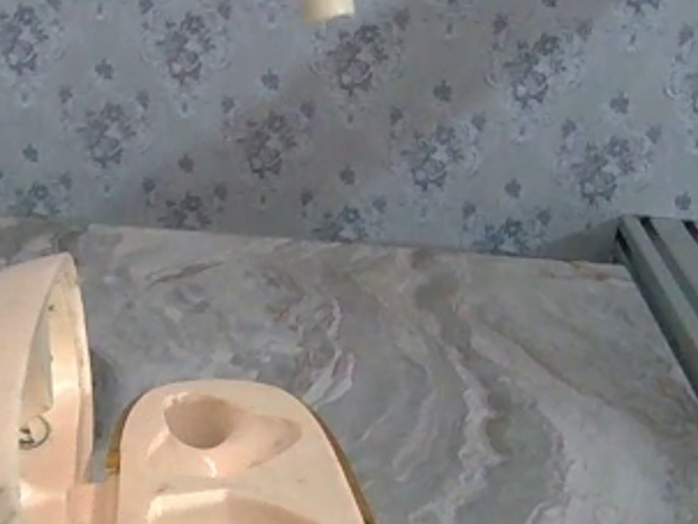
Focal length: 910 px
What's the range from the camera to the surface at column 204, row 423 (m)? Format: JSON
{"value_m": 0.082}
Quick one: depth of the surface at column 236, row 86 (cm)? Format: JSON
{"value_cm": 61.2}
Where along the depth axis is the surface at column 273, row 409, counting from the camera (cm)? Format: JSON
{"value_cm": 8.2}
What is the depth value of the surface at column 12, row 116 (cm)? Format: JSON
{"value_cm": 62.2}
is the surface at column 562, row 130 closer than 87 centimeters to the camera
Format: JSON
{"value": true}
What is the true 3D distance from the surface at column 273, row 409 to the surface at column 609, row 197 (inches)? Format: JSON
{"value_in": 23.6}
